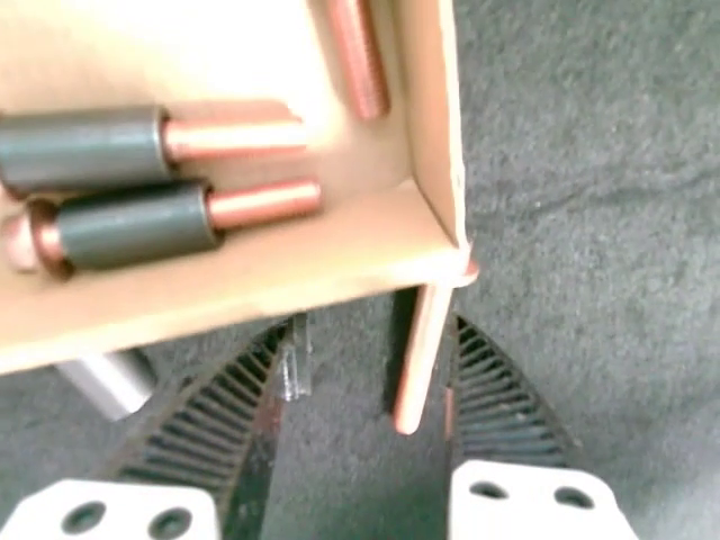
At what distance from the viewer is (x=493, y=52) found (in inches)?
4.45

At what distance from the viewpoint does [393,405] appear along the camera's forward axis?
0.164m

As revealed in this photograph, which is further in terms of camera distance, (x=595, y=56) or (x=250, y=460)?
(x=595, y=56)

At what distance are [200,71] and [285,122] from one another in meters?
0.021

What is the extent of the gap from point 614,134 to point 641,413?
9.0cm

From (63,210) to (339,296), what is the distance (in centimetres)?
6.4

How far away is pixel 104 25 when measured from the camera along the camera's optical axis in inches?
4.19

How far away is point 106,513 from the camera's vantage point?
0.230ft

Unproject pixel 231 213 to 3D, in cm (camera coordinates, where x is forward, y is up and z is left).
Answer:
(11.6, 1.1, 2.7)

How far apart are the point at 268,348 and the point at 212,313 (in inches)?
0.91

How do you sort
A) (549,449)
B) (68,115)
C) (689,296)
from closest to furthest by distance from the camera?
(549,449) < (68,115) < (689,296)

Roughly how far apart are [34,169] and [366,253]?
0.071 metres

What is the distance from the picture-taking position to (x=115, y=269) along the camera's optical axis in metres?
0.119

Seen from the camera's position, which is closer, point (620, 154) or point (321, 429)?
point (620, 154)

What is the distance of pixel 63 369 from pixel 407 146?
110 mm

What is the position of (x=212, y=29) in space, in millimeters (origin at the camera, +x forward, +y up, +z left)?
(108, 49, 29)

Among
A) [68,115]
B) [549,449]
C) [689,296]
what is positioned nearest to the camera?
[549,449]

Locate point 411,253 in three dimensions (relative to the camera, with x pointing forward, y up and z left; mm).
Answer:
(99, 2, -12)

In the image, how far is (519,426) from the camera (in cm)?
8.8

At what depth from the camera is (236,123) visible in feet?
0.367

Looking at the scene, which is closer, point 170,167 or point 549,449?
point 549,449

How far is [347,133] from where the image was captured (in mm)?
120

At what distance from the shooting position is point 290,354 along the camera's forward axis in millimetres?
118
